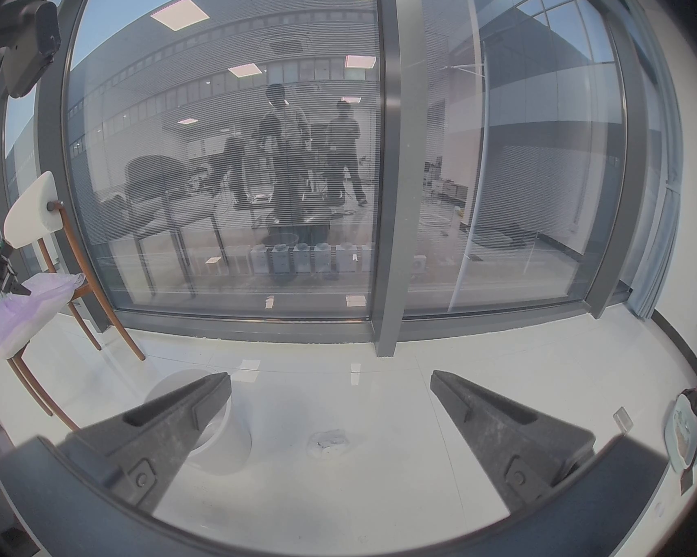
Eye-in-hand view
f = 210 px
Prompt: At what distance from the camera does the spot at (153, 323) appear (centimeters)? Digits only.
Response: 74.2

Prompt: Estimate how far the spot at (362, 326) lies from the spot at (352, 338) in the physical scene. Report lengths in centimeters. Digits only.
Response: 6.4

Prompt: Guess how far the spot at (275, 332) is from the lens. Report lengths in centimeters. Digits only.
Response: 79.2

